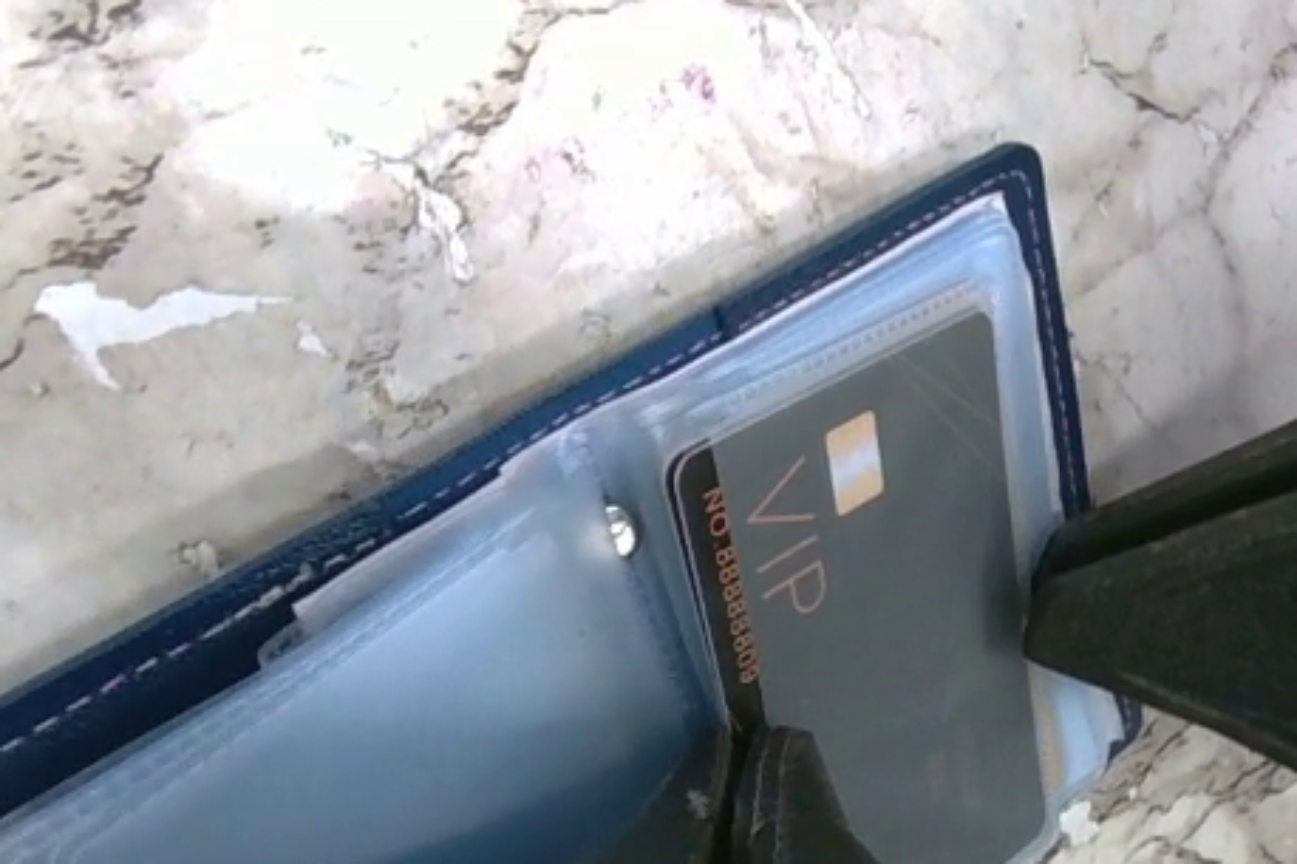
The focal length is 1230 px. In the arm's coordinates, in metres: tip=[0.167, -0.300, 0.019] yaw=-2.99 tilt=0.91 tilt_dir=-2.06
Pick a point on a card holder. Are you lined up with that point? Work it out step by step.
Card holder: at (414, 729)
Spot straight below the gripper: (691, 732)
Offset right in the image: about -0.039 m
Offset up in the image: about 0.009 m
Image right, in the arm's axes = (cos(yaw), sin(yaw)) = (cos(-2.99), sin(-2.99)) = (-0.989, -0.151)
Image up, in the arm's axes = (-sin(yaw), cos(yaw)) = (0.151, -0.989)
Move = offset right * image right + offset up * image up = -0.039 * (-0.989, -0.151) + 0.009 * (0.151, -0.989) = (0.040, -0.003) m
Goal = tip + move = (0.167, -0.300) + (0.040, -0.003) = (0.207, -0.303) m
Length of the move = sqrt(0.040^2 + (-0.003)^2) = 0.040 m
Lined up (within 0.02 m)? 0.040 >= 0.02, so no
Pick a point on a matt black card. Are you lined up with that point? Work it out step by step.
Matt black card: at (882, 616)
Spot straight below the gripper: (691, 732)
Offset right in the image: about 0.023 m
Offset up in the image: about 0.014 m
Image right, in the arm's axes = (cos(yaw), sin(yaw)) = (cos(-2.99), sin(-2.99)) = (-0.989, -0.151)
Image up, in the arm's axes = (-sin(yaw), cos(yaw)) = (0.151, -0.989)
Move = offset right * image right + offset up * image up = 0.023 * (-0.989, -0.151) + 0.014 * (0.151, -0.989) = (-0.021, -0.017) m
Goal = tip + move = (0.167, -0.300) + (-0.021, -0.017) = (0.146, -0.317) m
Length of the move = sqrt((-0.021)^2 + (-0.017)^2) = 0.027 m
Lined up (within 0.02 m)? 0.027 >= 0.02, so no
